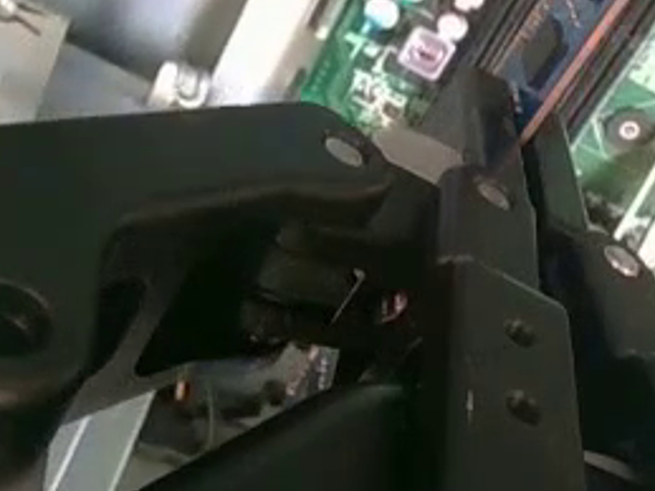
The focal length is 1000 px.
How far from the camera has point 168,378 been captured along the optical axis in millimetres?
109

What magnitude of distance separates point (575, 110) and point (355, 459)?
18.3cm

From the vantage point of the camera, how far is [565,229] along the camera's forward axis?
12.3 centimetres

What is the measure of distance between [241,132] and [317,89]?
0.504 ft

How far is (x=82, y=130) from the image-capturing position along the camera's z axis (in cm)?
9.5

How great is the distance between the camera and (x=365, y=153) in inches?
4.53

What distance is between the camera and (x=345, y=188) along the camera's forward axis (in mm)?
106

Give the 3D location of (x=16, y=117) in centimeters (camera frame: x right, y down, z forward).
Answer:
(-6.6, -2.8, 22.4)

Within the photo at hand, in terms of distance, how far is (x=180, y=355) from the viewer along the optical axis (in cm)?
10.5

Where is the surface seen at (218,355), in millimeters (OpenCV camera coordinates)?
(-11, 11, 107)

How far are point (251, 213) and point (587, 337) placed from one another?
3.8 cm

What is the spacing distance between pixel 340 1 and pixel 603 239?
0.139m

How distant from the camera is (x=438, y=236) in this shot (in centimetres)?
10.8

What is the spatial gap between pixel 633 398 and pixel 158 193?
48 millimetres

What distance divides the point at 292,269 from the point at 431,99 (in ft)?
0.506

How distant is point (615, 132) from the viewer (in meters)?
0.253

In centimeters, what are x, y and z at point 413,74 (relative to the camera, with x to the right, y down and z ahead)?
(2.2, -4.3, 25.1)

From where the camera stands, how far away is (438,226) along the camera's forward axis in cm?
11.0
